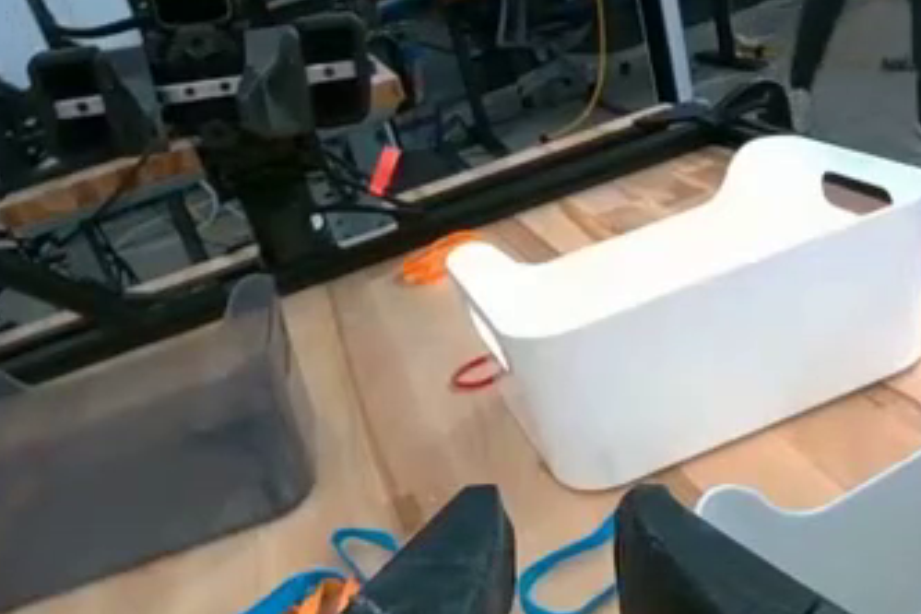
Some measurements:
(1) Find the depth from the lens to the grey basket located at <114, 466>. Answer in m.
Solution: 0.400
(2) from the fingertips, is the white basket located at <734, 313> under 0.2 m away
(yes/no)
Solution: no
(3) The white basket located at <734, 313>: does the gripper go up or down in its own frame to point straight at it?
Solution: down
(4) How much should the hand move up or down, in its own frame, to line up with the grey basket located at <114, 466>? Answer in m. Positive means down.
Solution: 0.121
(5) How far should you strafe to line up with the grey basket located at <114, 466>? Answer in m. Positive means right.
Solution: -0.179
